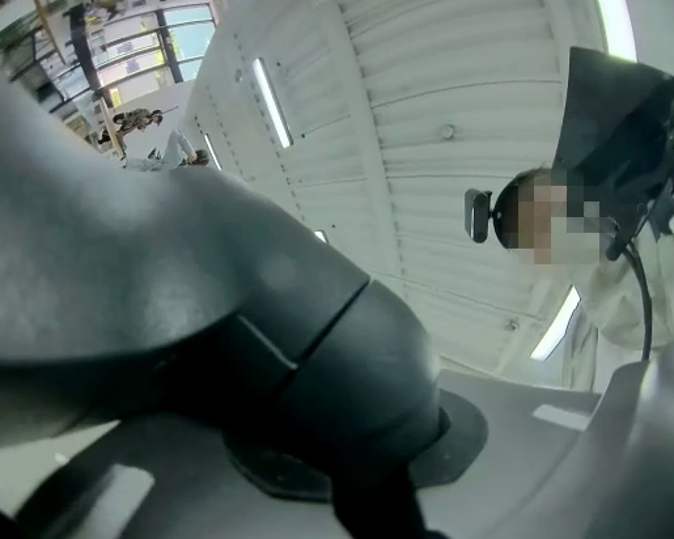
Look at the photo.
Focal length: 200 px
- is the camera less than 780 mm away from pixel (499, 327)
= no
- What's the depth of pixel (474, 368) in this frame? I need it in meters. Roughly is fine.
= 2.62
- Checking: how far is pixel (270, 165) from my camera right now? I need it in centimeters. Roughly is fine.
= 298
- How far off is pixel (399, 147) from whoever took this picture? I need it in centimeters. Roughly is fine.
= 154
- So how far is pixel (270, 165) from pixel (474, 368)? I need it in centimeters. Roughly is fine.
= 475
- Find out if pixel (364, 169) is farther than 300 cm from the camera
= no
